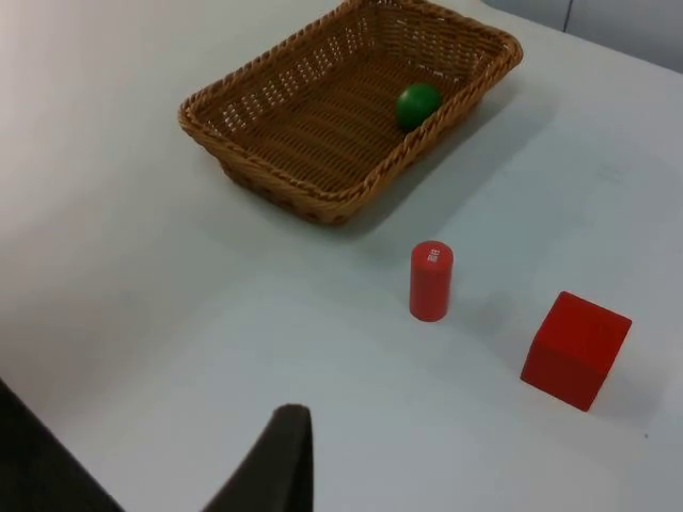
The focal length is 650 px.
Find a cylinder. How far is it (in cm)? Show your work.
Location: (432, 280)
Opposite edges: (410, 279), (451, 282)
Size in the image = √((451 − 410)² + (282 − 279)²) = 41 px
Real size ≈ 2.8 cm
Depth = focal length × real size / size in the image = 650 × 2.8 / 41 = 44.4 cm
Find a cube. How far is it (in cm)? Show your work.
Location: (575, 350)
Opposite edges: (551, 394), (596, 305)
Size in the image = √((596 − 551)² + (394 − 305)²) = 100 px
Real size ≈ 6.6 cm
Depth = focal length × real size / size in the image = 650 × 6.6 / 100 = 42.9 cm
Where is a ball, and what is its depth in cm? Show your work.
Location: (418, 105)
Opposite edges: (397, 121), (433, 87)
Size in the image = √((433 − 397)² + (121 − 87)²) = 50 px
Real size ≈ 4.4 cm
Depth = focal length × real size / size in the image = 650 × 4.4 / 50 = 57.2 cm
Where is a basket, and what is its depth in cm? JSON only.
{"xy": [278, 187], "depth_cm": 49.6}
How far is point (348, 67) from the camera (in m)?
0.685
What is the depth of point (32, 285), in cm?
51.8
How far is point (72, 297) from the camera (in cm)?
50.9
